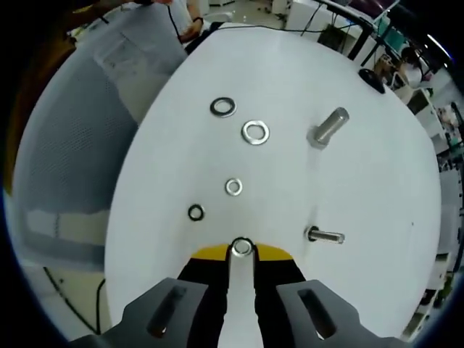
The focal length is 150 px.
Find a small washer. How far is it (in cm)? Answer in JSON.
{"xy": [255, 141], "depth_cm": 18.1}
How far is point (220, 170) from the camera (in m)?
0.173
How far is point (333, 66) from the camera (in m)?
0.247
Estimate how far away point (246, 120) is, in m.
0.190
